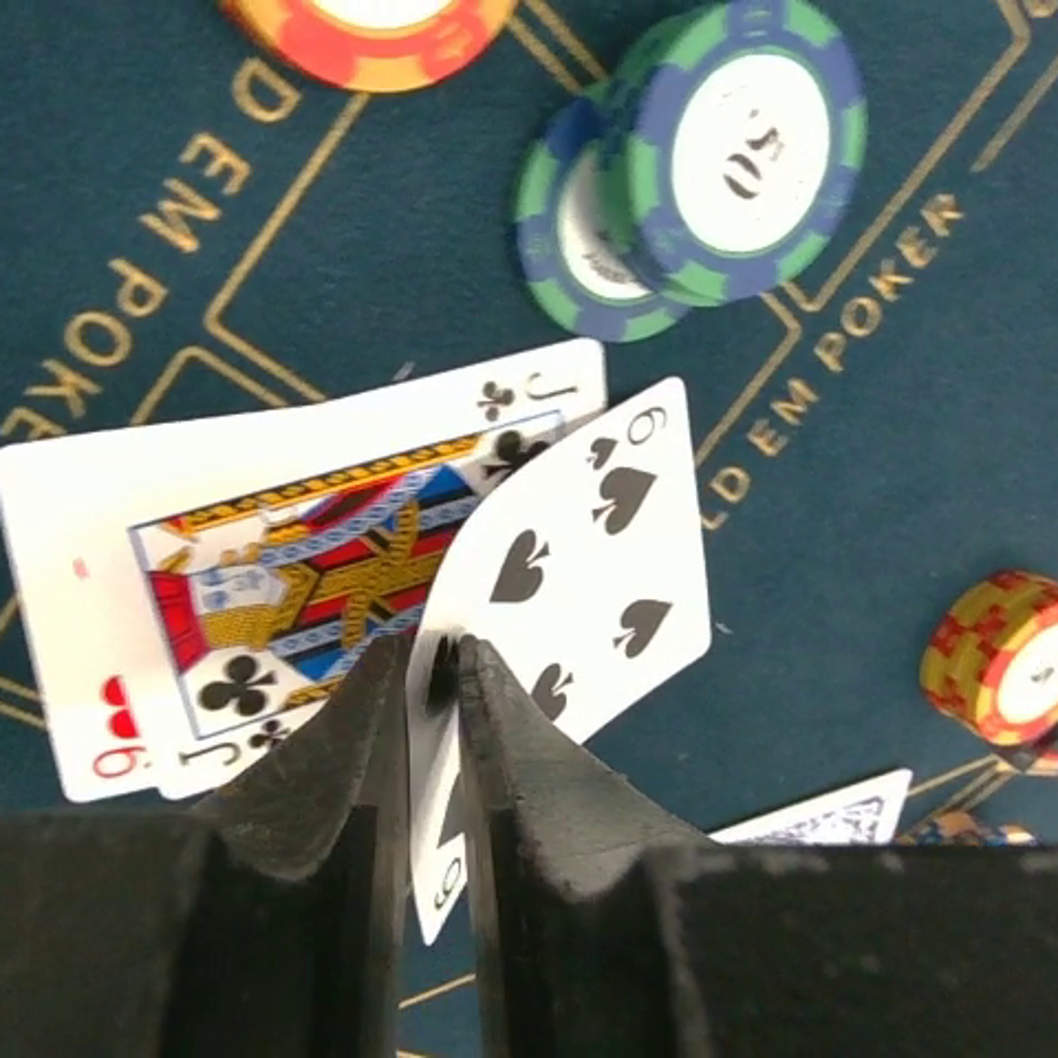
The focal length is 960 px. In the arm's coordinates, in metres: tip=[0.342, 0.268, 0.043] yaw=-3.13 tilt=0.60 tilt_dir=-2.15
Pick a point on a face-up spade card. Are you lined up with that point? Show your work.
Face-up spade card: pixel (571, 574)
Where the gripper would land if lowered vertically: (421, 699)
Gap right in the image ≈ 0.032 m
Gap up in the image ≈ 0.013 m
Image right, in the arm's axes = (cos(yaw), sin(yaw)) = (cos(-3.13), sin(-3.13)) = (-1.000, -0.012)
Image up, in the arm's axes = (-sin(yaw), cos(yaw)) = (0.012, -1.000)
Move = gap right * image right + gap up * image up = 0.032 * (-1.000, -0.012) + 0.013 * (0.012, -1.000) = (-0.032, -0.013) m
Goal = tip + move = (0.342, 0.268) + (-0.032, -0.013) = (0.310, 0.255) m
Length of the move = sqrt((-0.032)^2 + (-0.013)^2) = 0.035 m
Lined up (within 0.02 m)? 0.035 >= 0.02, so no
